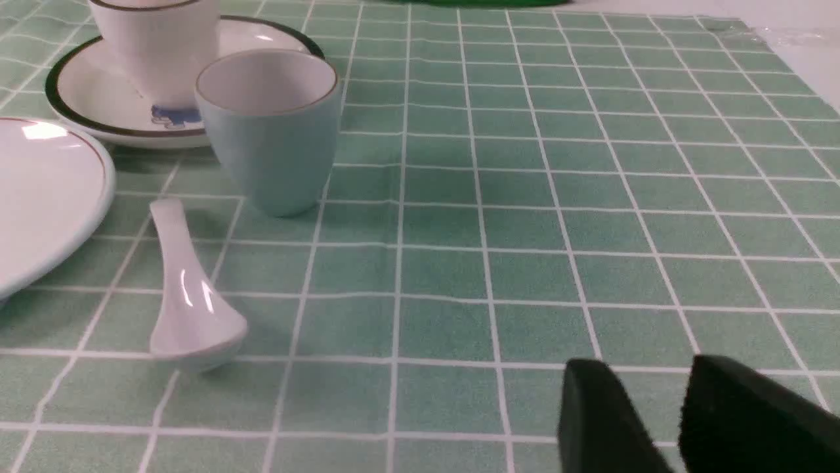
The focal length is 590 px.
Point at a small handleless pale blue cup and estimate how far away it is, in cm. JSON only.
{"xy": [273, 138], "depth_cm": 29.9}
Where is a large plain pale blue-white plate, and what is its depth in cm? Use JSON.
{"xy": [46, 190], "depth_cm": 34.2}
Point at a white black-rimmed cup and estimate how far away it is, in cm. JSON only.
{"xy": [157, 45], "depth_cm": 37.2}
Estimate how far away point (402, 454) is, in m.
0.24
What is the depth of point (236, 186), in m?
0.37
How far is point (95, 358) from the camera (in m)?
0.27
